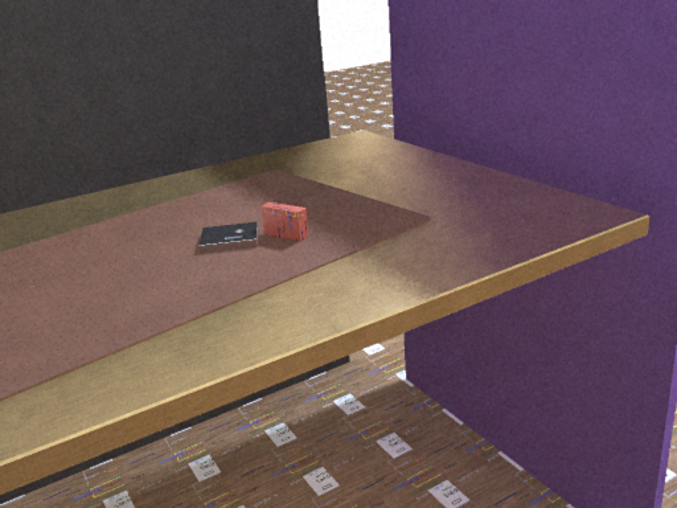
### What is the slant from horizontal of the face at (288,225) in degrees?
approx. 90 deg

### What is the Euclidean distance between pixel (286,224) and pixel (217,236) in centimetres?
approx. 9 cm

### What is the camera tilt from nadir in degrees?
approx. 66 deg

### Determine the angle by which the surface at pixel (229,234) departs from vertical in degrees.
approx. 89 deg

